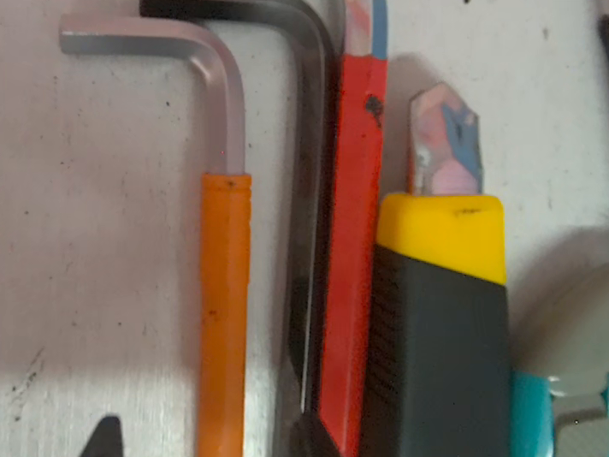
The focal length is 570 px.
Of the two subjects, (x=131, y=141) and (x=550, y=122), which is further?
(x=550, y=122)

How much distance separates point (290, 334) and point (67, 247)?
55 mm

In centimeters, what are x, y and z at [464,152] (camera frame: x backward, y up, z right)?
(-13.5, 1.7, 3.4)

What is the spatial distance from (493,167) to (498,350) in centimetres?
4.0

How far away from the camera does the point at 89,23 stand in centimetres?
11.7

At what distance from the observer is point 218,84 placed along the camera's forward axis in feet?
0.412

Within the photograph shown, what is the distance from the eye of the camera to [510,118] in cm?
14.9

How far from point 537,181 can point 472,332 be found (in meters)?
0.041

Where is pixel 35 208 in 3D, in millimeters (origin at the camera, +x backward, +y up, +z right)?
(-123, 4, -61)

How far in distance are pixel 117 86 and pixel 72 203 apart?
0.089ft

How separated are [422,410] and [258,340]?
3.7 cm

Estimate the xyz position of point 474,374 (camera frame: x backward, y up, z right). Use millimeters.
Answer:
(-140, -28, 35)

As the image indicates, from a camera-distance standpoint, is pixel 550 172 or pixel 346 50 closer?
pixel 346 50

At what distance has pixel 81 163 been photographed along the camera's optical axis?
124mm

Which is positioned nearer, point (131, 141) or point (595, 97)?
point (131, 141)

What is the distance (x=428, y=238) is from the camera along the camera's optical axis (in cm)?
13.1

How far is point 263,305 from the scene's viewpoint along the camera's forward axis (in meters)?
0.141

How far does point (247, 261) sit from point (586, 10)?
0.101m

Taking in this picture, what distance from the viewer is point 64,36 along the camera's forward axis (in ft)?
0.381

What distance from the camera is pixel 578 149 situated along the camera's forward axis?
0.154m

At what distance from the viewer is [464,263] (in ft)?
0.443
